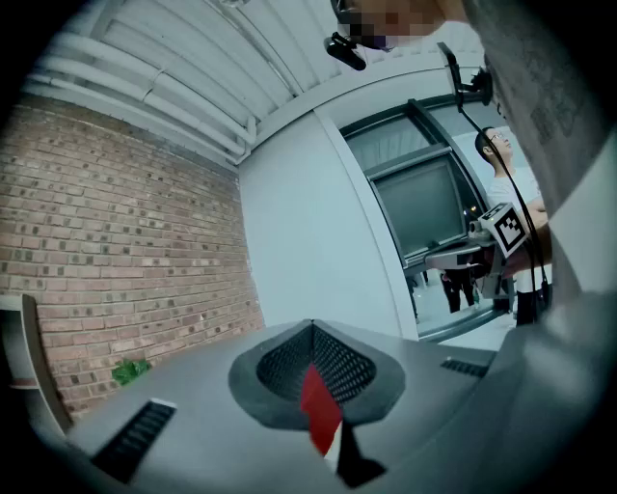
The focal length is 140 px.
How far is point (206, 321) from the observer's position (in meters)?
0.77

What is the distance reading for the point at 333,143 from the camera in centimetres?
100.9

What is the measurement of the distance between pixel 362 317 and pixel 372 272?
0.30 m

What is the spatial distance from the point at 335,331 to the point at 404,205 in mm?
1391

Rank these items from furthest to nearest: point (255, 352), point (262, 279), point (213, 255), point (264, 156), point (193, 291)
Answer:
1. point (264, 156)
2. point (262, 279)
3. point (213, 255)
4. point (193, 291)
5. point (255, 352)

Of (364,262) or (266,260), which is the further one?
(266,260)

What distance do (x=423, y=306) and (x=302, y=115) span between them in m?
2.22

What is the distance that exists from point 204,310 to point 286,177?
120.7 cm

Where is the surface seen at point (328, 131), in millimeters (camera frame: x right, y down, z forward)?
(183, -990, 1035)

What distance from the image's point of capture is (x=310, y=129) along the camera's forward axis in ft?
3.71

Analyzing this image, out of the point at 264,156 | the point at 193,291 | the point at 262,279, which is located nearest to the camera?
the point at 193,291

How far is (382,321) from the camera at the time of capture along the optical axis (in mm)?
805

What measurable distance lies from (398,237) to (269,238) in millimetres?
1125

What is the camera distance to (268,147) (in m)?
1.34

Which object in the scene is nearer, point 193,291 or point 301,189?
point 193,291

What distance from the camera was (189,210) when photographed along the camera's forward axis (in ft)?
2.92

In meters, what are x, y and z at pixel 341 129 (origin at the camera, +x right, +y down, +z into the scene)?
(0.379, -1.284, 1.298)

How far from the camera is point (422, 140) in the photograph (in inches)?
41.75

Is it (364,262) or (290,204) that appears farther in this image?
(290,204)

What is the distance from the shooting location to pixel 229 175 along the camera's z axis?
138.2 centimetres

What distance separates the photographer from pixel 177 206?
0.81 meters

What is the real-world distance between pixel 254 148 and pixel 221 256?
1.28 m

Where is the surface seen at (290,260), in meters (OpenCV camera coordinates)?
(-0.125, 0.098, 1.120)
